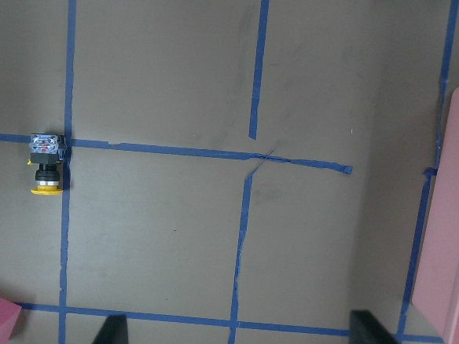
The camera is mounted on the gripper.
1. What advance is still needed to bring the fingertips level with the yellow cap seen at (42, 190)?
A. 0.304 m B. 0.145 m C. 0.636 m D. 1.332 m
A
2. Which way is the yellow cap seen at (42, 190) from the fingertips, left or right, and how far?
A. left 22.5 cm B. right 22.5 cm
A
